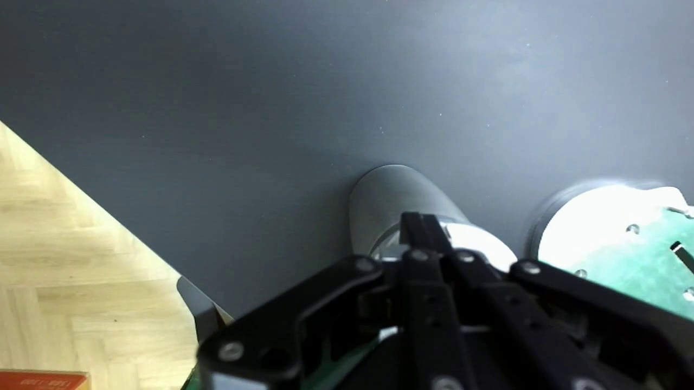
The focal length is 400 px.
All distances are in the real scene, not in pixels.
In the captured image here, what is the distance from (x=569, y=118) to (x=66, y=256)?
1.388m

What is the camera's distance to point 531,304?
0.318ft

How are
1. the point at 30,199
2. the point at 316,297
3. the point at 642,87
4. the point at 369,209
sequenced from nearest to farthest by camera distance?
the point at 316,297, the point at 369,209, the point at 642,87, the point at 30,199

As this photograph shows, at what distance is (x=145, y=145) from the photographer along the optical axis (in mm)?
422

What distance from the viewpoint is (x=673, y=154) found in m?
0.421

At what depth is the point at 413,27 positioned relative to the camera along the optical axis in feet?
1.311

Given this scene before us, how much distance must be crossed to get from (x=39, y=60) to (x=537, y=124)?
0.516 m

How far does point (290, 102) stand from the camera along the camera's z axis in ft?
1.357

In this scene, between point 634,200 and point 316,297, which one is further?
point 634,200

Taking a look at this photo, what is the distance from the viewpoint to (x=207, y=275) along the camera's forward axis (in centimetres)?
45.2

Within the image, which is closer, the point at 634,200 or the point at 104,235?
the point at 634,200

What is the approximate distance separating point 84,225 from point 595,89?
4.376ft

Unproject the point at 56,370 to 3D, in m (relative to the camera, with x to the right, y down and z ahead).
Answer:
(-0.954, 0.567, 1.297)

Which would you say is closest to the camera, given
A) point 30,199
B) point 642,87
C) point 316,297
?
point 316,297

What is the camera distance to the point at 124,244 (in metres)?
1.214

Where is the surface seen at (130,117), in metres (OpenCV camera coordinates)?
(-0.229, -0.084, 0.417)

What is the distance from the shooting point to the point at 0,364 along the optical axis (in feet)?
4.234

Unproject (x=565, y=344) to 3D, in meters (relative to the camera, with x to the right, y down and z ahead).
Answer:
(0.044, 0.030, 0.081)

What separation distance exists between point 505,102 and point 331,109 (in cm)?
18.1

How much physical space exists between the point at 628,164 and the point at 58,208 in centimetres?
140.1

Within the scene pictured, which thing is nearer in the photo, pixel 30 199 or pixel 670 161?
pixel 670 161

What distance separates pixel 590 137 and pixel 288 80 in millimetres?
322

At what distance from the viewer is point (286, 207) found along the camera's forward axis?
0.436 metres
